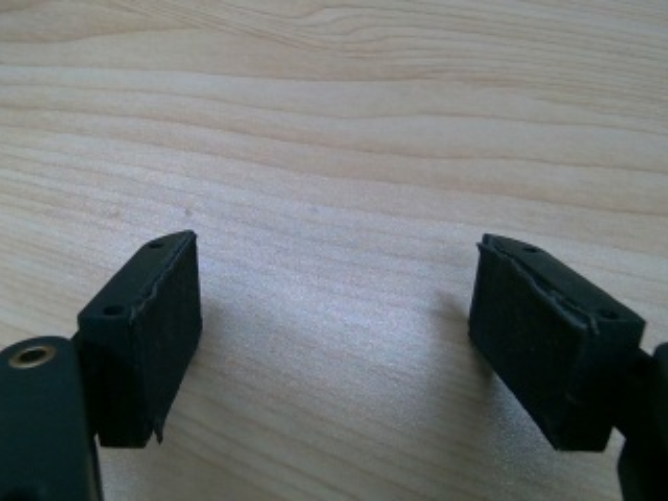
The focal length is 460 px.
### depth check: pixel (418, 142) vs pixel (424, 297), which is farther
pixel (418, 142)

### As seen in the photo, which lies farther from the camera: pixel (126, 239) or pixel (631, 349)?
pixel (126, 239)

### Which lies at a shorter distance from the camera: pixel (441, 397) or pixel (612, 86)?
pixel (441, 397)

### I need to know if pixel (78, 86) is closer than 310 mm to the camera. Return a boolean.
True

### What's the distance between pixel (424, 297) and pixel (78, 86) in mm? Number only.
123

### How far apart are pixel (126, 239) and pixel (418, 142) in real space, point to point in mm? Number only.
85

